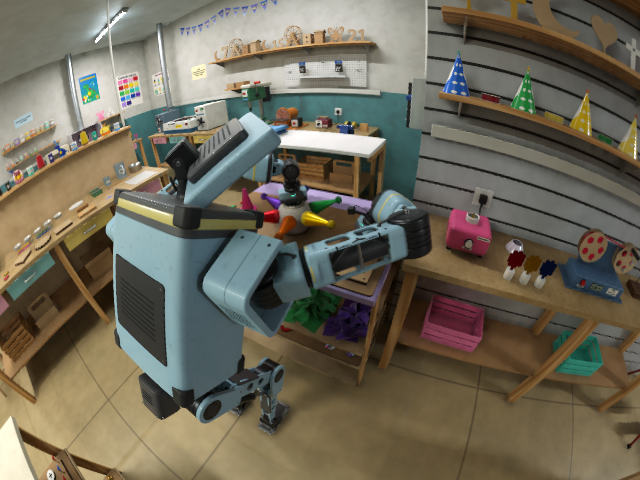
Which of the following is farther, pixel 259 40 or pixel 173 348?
pixel 259 40

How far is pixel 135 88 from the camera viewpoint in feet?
11.371

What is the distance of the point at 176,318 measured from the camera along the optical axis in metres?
0.435

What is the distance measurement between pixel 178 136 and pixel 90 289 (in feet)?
8.121

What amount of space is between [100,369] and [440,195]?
2405 mm

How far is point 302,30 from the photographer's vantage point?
7.387 feet

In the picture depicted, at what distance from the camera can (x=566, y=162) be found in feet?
2.176

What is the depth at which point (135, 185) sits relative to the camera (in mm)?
1639

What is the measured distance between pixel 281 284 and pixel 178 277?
19.2 cm

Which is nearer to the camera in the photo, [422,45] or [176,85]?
[422,45]

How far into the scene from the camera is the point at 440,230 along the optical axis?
1018mm

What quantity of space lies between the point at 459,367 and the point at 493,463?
657 mm

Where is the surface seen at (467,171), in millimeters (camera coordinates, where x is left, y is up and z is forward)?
(-611, 284, 940)

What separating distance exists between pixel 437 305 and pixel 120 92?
556.3 centimetres

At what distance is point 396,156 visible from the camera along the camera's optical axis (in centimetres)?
268.4

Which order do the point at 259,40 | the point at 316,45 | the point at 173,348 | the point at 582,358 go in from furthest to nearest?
the point at 259,40
the point at 316,45
the point at 582,358
the point at 173,348

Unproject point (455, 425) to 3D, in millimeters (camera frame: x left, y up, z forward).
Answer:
(-731, -1001, 1029)

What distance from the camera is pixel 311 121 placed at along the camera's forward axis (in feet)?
9.498

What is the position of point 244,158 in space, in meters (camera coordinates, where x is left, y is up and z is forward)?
(0.136, 0.146, 0.442)

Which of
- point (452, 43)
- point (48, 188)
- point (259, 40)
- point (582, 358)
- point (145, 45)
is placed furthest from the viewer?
point (145, 45)

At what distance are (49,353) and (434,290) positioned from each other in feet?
10.068

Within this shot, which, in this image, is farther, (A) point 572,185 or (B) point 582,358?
(B) point 582,358

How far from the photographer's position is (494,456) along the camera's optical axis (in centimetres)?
82.1
